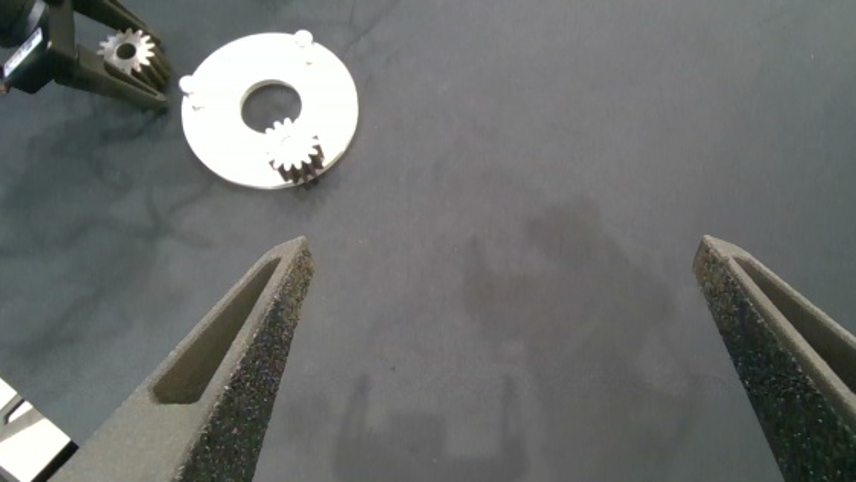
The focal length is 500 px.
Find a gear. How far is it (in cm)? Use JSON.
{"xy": [295, 154], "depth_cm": 35.9}
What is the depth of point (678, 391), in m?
0.373
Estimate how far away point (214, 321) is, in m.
0.094
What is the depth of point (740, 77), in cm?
44.5
